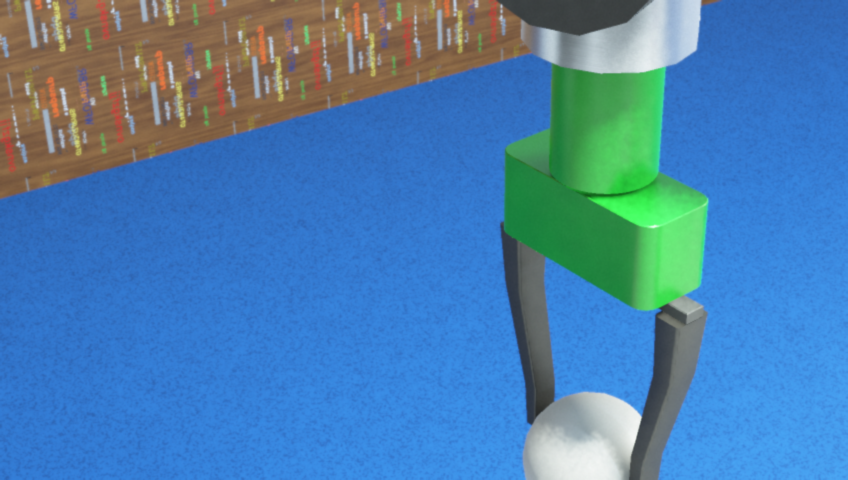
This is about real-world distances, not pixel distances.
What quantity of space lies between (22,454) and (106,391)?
0.204m

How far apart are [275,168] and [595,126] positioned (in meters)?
2.788

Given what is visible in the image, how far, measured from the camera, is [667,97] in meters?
3.669

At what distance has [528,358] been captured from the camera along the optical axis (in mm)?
769

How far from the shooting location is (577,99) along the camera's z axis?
64.6 cm

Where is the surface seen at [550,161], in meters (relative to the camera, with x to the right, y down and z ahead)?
(0.056, -0.035, 0.679)

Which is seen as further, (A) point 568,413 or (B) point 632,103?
(A) point 568,413

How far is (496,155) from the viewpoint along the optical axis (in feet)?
11.264

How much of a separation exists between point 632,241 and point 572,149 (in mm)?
47

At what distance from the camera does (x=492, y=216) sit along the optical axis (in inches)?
125.91

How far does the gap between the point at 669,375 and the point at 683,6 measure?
167 mm

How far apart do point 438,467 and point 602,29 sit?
1960mm

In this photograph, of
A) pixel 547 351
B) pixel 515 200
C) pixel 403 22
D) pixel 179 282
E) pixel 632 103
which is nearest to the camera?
pixel 632 103

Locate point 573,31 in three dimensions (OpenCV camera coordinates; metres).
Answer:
(0.058, -0.081, 0.598)

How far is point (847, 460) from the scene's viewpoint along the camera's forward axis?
2488 millimetres

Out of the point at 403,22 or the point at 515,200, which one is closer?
the point at 515,200

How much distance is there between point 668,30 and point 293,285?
2.400 metres

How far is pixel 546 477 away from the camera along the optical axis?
0.746m

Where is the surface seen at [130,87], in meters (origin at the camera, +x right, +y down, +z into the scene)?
(-0.641, -0.333, 3.362)

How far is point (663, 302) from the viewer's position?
669mm

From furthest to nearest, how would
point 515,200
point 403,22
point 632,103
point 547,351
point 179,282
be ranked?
point 403,22 → point 179,282 → point 547,351 → point 515,200 → point 632,103

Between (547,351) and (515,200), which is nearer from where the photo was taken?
(515,200)

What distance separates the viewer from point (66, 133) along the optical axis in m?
3.329
